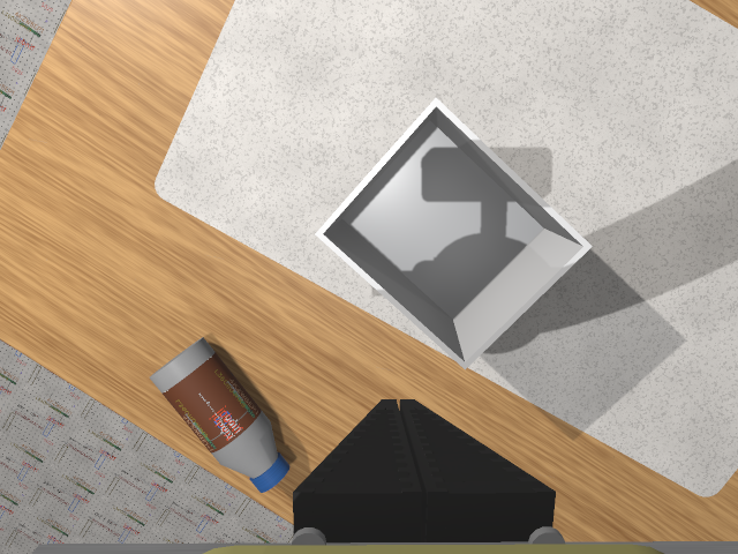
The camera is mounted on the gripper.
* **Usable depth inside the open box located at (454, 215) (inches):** 3.6
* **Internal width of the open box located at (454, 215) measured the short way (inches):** 3.8
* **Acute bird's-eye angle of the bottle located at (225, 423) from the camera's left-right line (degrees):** 54
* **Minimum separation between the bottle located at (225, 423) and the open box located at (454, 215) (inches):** 5.4
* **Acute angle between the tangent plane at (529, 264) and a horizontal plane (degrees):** 90
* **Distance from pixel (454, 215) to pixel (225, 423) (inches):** 9.0
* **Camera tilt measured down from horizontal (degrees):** 78
